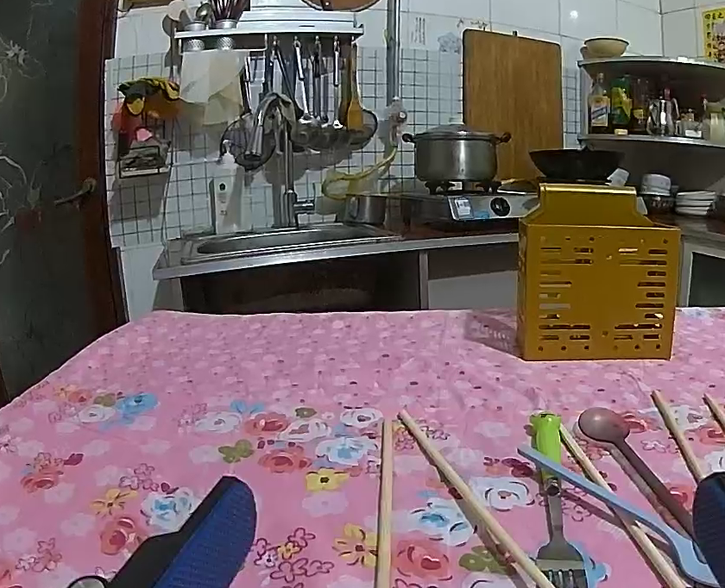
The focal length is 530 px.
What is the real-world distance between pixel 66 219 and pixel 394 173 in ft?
3.63

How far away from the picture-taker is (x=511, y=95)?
72.64 inches

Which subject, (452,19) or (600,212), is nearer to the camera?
(600,212)

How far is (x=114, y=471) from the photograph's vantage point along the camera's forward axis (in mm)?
326

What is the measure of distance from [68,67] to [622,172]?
6.768 ft

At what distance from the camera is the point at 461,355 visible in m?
0.51

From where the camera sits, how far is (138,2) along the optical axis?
4.644ft

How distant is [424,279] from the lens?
128.0cm

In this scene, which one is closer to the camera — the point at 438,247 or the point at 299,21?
the point at 438,247

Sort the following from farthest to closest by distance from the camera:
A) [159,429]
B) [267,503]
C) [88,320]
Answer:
[88,320] → [159,429] → [267,503]

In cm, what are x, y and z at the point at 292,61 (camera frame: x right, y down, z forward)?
(-24.2, -71.5, 153.9)

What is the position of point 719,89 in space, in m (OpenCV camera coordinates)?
(1.408, -0.889, 1.715)

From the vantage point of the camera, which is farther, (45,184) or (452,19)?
(452,19)

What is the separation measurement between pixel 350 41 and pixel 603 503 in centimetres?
164.3

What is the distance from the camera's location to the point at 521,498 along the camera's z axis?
0.28 m

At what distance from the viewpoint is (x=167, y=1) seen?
1.45m

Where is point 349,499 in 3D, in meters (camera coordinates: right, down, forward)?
(-0.011, 0.116, 0.289)

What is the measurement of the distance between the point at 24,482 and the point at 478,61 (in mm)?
1880

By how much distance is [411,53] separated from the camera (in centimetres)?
172.9

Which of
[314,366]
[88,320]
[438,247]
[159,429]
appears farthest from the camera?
[88,320]

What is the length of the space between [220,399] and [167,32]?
148.5 centimetres

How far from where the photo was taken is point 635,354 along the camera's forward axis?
0.47 meters

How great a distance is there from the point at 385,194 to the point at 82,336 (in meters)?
1.12
